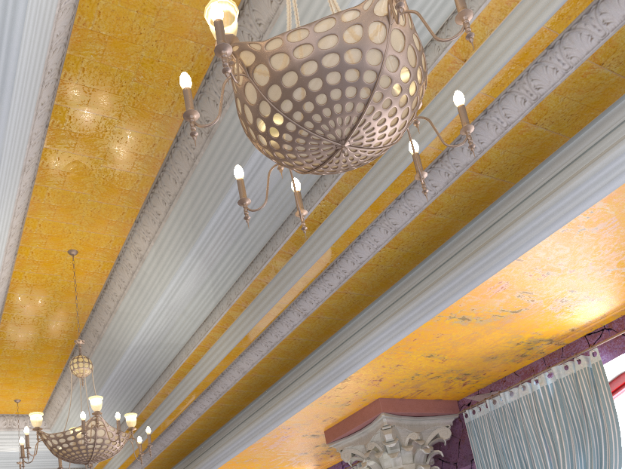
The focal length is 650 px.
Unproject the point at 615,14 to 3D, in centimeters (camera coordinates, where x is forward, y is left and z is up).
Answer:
(359, -145, 100)

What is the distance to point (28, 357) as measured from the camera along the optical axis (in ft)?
25.8

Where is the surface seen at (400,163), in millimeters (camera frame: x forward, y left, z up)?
(4406, -556, 418)

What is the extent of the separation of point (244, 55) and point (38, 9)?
196 cm

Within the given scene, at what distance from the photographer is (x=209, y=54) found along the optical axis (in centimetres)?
477

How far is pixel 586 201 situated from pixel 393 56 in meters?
2.02

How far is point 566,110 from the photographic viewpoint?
160 inches

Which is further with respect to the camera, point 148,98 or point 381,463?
point 381,463

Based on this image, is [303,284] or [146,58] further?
[303,284]

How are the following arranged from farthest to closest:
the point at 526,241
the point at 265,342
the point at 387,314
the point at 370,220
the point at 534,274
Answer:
the point at 265,342 → the point at 387,314 → the point at 370,220 → the point at 534,274 → the point at 526,241

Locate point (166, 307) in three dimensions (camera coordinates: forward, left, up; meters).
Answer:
(6.45, 1.44, -0.70)

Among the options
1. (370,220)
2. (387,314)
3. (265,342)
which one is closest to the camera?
(370,220)

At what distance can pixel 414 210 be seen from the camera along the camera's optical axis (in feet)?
15.2

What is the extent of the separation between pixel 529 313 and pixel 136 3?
3384 millimetres

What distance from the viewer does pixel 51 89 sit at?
4654 mm

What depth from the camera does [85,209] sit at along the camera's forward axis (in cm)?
581

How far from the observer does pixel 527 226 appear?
13.5 feet

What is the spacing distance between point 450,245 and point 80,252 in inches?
136

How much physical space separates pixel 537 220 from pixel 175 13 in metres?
2.53

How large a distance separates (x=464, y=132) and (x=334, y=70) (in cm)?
65

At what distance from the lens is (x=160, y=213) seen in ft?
18.9

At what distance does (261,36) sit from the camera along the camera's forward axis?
14.7 feet

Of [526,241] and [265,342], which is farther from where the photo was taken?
[265,342]
